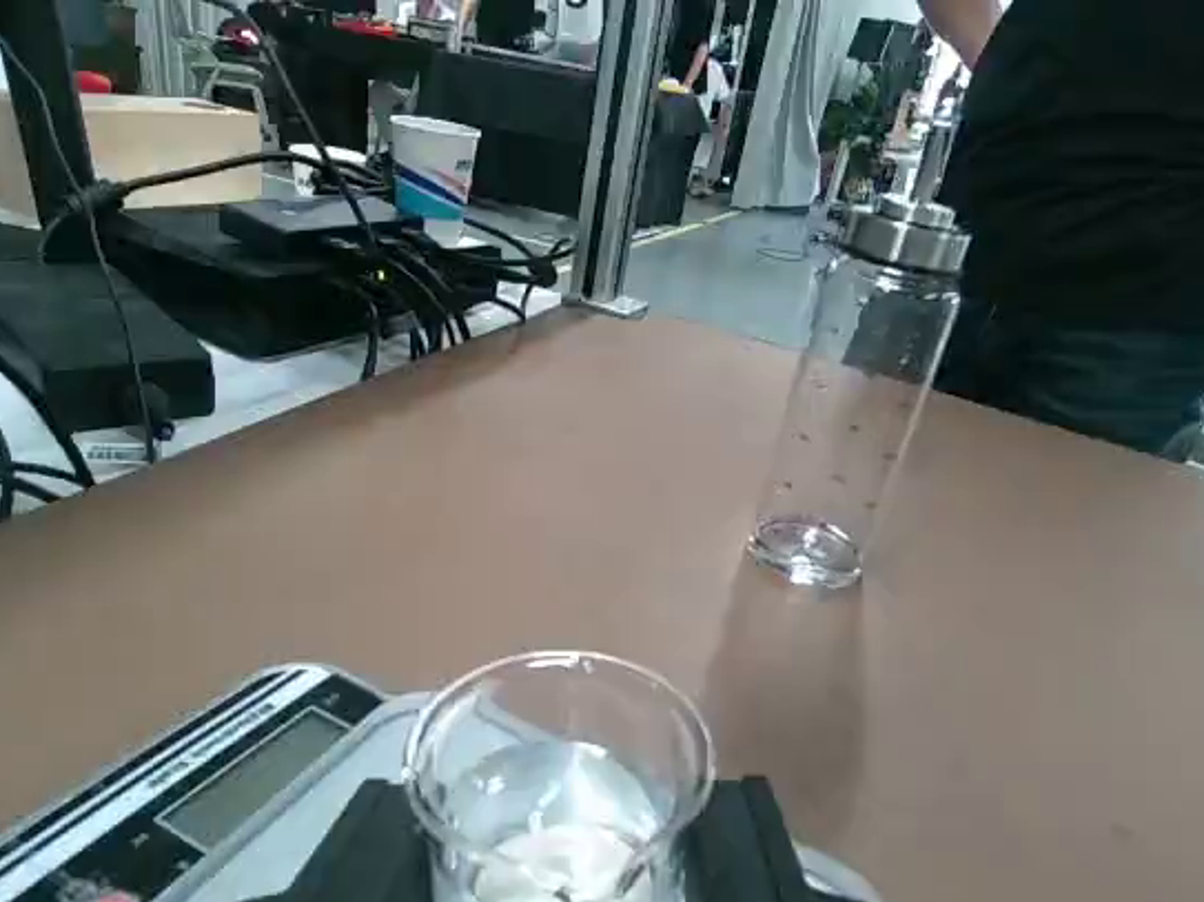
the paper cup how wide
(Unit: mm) 56 mm
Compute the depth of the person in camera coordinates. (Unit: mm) 748 mm
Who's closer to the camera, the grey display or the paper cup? the grey display
